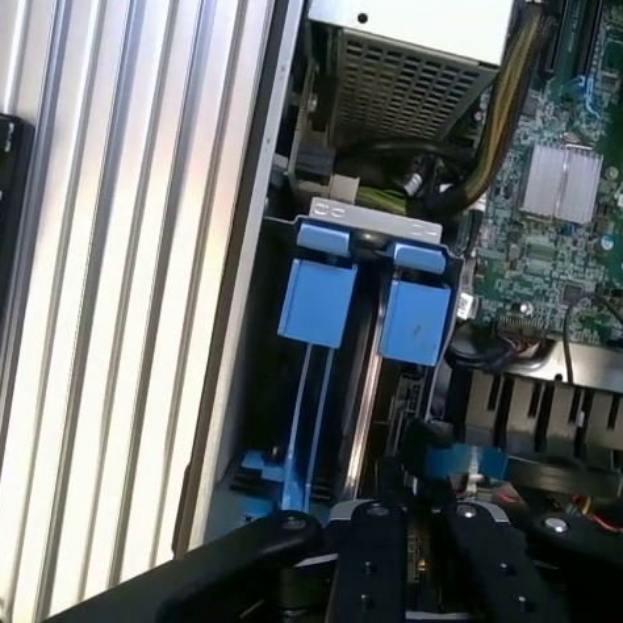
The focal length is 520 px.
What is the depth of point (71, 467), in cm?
32.5
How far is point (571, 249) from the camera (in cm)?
32.2
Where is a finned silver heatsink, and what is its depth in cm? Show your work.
Pixel: (563, 175)
Opposite edges: (556, 217), (569, 146)
Size in pixels = √((569 - 556)² + (217 - 146)²) = 72 px
True size ≈ 4.3 cm
Depth = focal length × true size / size in pixels = 520 × 4.3 / 72 = 31.1 cm
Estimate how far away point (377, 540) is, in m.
0.093
